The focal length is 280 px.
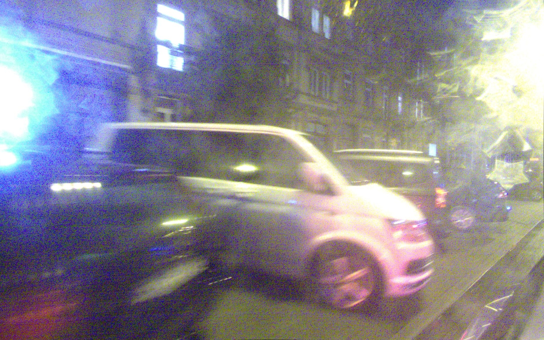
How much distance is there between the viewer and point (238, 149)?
3.29 metres

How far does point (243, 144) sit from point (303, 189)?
90 centimetres

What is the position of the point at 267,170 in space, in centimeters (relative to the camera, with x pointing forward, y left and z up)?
(357, 1, -4)

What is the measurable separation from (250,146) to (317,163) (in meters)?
0.94

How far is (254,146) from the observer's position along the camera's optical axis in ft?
11.5

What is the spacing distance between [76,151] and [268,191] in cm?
201

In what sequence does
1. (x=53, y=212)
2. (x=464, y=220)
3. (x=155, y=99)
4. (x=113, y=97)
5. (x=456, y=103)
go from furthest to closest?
(x=456, y=103) → (x=155, y=99) → (x=113, y=97) → (x=464, y=220) → (x=53, y=212)

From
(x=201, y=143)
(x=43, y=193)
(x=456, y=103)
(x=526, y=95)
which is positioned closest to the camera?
(x=43, y=193)

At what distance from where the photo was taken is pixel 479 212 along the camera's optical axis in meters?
6.64

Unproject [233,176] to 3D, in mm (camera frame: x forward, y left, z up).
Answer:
(3282, 413, -105)

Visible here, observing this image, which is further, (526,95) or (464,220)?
(526,95)

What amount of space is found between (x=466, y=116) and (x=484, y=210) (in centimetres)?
3711

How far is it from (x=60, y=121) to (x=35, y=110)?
2.22 ft

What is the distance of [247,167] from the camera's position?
10.8 feet

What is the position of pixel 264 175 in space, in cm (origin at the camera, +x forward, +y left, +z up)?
(371, 5, -11)

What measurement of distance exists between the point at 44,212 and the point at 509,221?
1030 centimetres

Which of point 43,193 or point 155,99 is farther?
point 155,99

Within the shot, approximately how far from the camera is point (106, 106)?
10117mm

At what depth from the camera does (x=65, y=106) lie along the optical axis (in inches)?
362

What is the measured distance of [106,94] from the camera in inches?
398

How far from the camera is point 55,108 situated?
8875mm

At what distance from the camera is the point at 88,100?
31.8 ft

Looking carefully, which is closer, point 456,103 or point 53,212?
point 53,212
